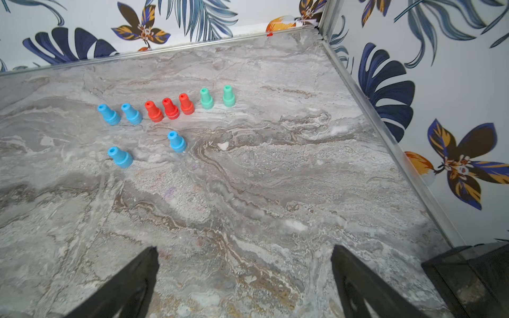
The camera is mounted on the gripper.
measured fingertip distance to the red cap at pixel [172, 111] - 33.4 cm
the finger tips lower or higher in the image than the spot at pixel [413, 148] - lower
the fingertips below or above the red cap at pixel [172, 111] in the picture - below
